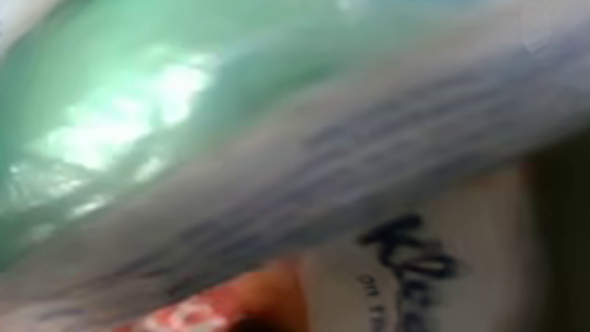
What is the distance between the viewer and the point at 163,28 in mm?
55

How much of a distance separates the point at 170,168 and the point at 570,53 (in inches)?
1.22

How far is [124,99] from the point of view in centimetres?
5.6

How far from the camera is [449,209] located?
7.5 cm

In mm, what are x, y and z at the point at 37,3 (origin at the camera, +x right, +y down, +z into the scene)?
(-22, -14, 67)

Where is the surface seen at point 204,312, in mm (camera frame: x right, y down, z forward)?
(-10, 17, 88)

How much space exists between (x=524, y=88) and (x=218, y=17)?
0.077 feet

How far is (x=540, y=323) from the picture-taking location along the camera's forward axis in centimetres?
10.0

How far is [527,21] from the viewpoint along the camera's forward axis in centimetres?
5.1

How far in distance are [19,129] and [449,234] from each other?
41 mm

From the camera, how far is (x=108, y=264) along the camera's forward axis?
0.06 metres

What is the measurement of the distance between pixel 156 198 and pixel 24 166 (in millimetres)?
11

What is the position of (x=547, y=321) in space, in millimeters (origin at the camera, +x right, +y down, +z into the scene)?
(34, 21, 99)

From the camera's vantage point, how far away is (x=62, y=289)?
0.07 m

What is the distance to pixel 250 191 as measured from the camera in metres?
0.06

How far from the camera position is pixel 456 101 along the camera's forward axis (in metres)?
0.06
